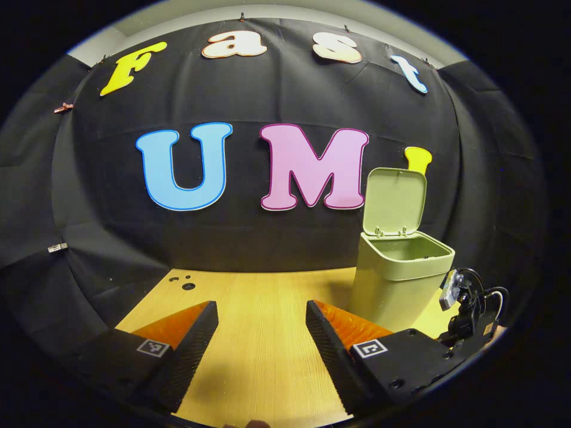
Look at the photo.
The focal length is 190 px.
Q: How much is the distance from the spot at (301, 114) to the spot at (300, 337)? (Unit: cm)
A: 72.5
Q: How far away does the spot at (255, 329) sit from the point where this was shot? (Unit: cm)
A: 42.3
Q: Say whether the spot at (355, 208) sits closer to the lens than the spot at (301, 114) does. Answer yes or no.
A: no
Q: How far away from the viewer does the spot at (135, 254) sit? (Unit: cm)
A: 56.8
Q: Work out how far the spot at (225, 229) is from the camera's viewpoint. (Unit: cm)
A: 61.1
Q: Range to the spot at (300, 337)? (Unit: cm)
A: 39.3
Q: Taking depth into account, what's the distance between the spot at (308, 164) and the spot at (135, 254)? (Unit: cm)
A: 75.0
